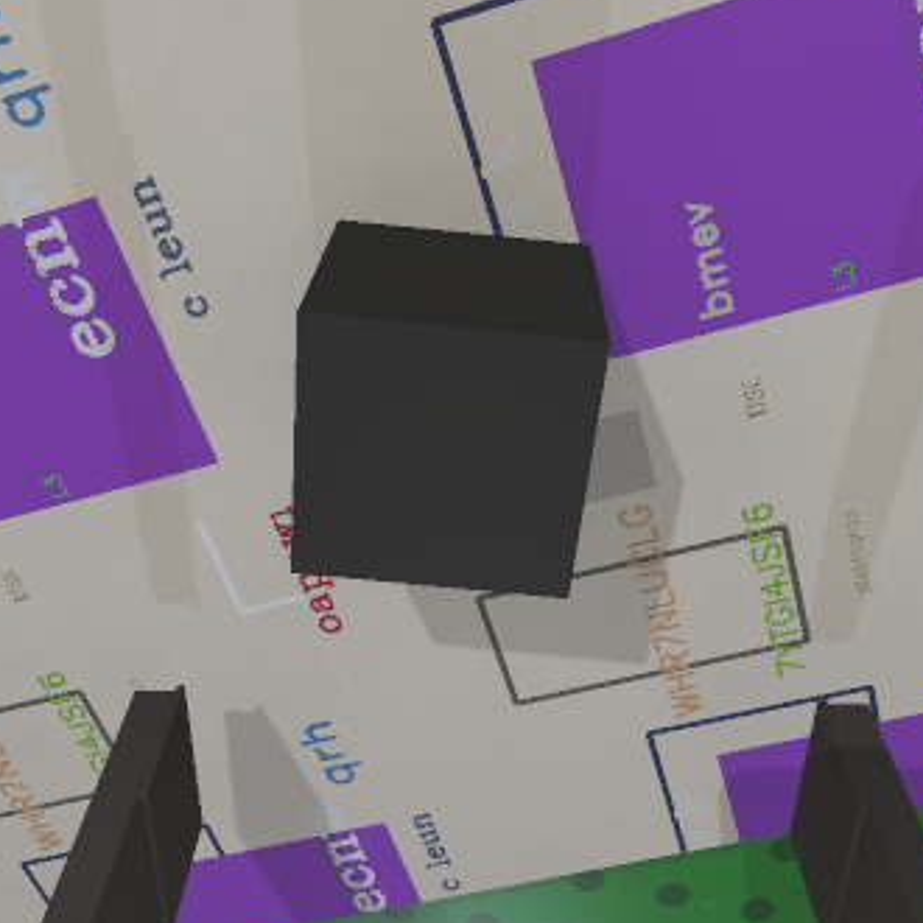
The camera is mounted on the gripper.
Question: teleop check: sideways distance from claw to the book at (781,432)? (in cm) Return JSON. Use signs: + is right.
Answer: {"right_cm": 2.9}

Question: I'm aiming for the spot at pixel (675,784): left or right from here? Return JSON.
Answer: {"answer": "right"}

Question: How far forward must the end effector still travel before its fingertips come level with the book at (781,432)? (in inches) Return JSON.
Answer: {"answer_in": 0.4}

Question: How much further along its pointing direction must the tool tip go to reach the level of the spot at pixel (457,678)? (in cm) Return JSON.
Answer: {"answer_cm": 1.1}

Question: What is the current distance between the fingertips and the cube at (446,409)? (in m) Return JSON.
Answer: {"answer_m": 0.052}

